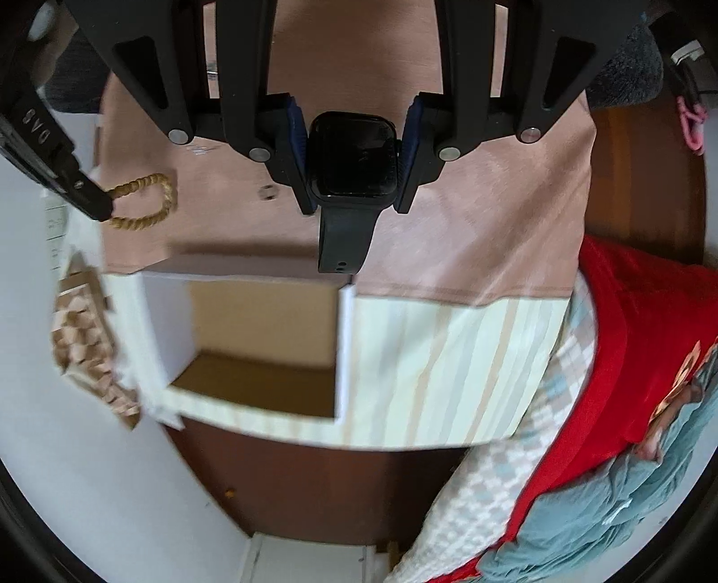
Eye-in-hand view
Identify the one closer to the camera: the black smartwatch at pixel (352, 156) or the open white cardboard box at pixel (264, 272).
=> The black smartwatch.
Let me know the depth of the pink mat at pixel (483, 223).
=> Roughly 21.7 centimeters.
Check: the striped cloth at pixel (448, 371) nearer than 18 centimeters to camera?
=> No.
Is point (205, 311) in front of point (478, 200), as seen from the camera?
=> No.
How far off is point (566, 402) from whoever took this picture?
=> Roughly 23.7 centimeters.
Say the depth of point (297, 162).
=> Roughly 8.6 centimeters.
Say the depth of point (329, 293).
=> Roughly 24.6 centimeters.
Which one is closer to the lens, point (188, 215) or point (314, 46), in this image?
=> Point (314, 46).
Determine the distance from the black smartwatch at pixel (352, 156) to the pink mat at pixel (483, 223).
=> Roughly 16.7 centimeters.
